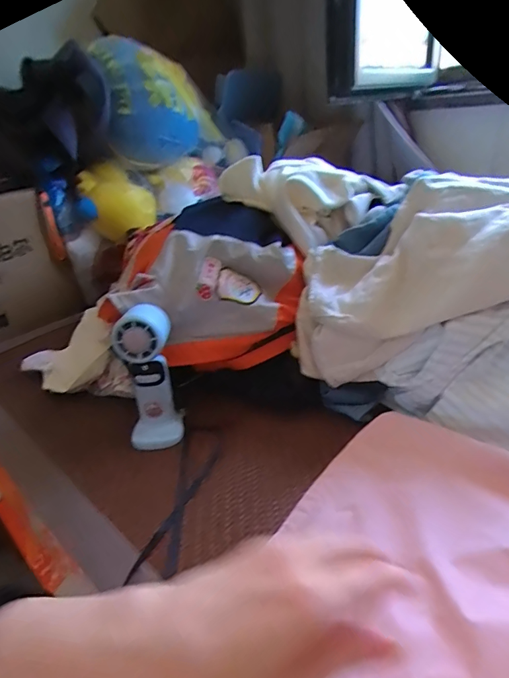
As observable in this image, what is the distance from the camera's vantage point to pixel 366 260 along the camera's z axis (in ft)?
1.807

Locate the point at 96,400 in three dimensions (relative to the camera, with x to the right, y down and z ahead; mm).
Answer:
(-241, 93, 632)

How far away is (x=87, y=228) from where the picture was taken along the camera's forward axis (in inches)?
36.46

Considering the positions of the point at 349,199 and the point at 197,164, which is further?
the point at 197,164

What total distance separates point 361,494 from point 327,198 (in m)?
0.401

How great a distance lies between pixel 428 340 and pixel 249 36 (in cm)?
125.4

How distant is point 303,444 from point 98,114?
2.641 feet

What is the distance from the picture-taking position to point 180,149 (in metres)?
1.019

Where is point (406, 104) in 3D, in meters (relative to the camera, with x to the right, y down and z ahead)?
(0.448, -0.689, 1.220)

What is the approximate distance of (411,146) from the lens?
4.104ft

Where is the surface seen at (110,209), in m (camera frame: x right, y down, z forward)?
(-0.318, -0.286, 0.913)

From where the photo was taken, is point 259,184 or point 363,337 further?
point 259,184

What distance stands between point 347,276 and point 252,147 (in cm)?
79.3

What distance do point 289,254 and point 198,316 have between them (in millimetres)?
148

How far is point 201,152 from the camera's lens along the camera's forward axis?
1.097m

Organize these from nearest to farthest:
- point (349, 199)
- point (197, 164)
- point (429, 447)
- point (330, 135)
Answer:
point (429, 447), point (349, 199), point (197, 164), point (330, 135)

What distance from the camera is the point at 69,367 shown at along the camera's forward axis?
0.656 metres

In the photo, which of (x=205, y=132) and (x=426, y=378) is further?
(x=205, y=132)

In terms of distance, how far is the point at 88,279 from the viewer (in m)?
0.966

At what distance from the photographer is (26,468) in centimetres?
63.9

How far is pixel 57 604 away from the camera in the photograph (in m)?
0.227

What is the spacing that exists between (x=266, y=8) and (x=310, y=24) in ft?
0.458

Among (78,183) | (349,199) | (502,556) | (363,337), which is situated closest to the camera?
(502,556)
